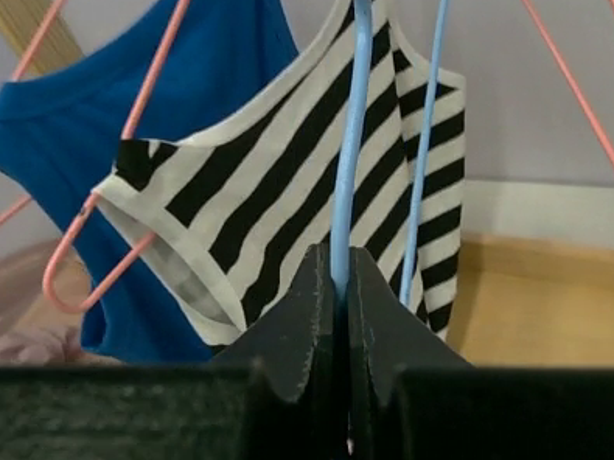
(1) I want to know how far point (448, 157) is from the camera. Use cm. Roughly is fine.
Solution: 54
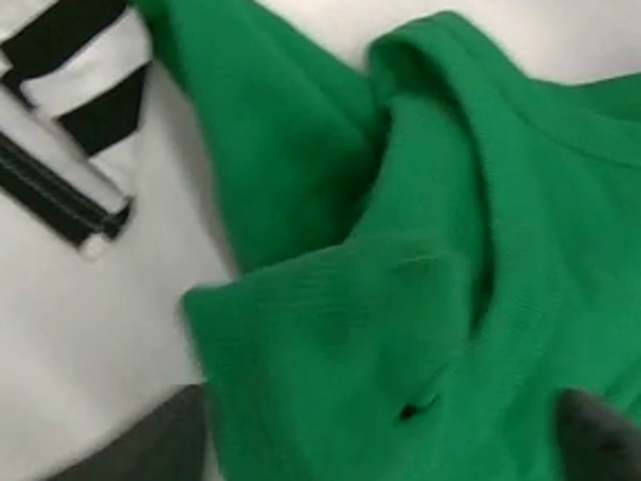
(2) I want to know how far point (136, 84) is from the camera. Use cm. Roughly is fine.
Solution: 35
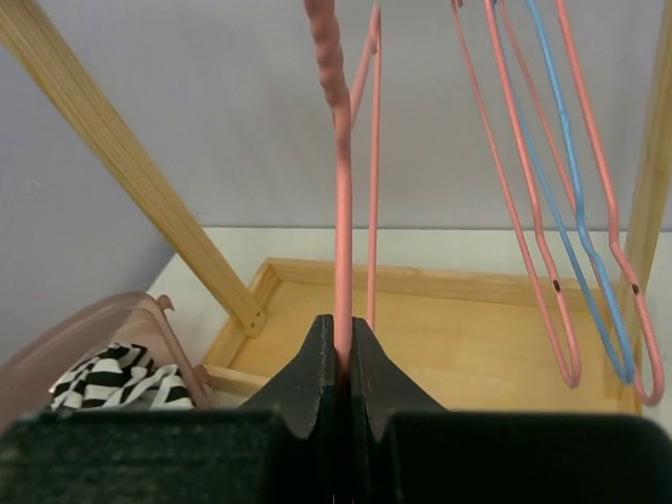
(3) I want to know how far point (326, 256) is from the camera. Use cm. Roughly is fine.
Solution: 88
